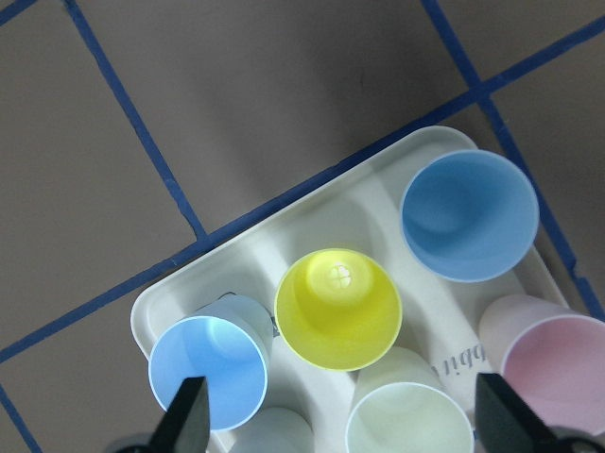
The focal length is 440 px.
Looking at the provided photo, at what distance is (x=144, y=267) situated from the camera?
0.36 meters

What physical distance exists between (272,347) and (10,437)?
259mm

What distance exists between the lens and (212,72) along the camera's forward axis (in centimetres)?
33.6

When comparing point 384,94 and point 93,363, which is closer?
point 384,94

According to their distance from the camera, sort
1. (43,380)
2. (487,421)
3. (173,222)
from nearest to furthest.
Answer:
(487,421)
(173,222)
(43,380)

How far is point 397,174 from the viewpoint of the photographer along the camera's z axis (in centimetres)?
32.9

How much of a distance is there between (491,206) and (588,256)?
10.2 centimetres

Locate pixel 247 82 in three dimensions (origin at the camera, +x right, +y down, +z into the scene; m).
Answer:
(-0.044, -0.111, 0.334)

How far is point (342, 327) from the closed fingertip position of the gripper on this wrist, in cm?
15.3

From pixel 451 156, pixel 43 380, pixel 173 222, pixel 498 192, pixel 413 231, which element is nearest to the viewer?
pixel 451 156

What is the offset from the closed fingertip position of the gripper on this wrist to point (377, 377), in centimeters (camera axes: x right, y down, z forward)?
(3.4, 3.8, 12.0)

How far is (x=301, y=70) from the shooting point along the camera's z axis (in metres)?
0.33

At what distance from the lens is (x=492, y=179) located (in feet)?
0.90

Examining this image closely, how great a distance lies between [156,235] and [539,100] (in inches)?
12.15

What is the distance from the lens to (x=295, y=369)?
1.153 ft

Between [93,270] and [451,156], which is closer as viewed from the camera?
[451,156]

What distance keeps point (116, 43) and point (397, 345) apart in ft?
1.05

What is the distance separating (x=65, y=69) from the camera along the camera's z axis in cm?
34.6

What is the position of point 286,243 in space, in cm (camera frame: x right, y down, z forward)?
(-1.4, 1.2, 34.3)

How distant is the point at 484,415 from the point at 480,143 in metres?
0.23

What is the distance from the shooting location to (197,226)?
1.153 feet

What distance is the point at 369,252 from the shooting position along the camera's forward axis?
0.34 meters

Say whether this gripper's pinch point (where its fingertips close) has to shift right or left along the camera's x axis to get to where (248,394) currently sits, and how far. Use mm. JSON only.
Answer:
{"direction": "left", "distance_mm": 51}

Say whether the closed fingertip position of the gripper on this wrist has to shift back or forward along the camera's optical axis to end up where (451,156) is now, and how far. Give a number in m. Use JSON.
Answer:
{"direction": "forward", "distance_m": 0.089}

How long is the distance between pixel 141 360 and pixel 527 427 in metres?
0.33

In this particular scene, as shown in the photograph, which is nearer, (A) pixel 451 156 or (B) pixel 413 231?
(A) pixel 451 156

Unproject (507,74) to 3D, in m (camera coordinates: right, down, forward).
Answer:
(0.146, -0.112, 0.316)
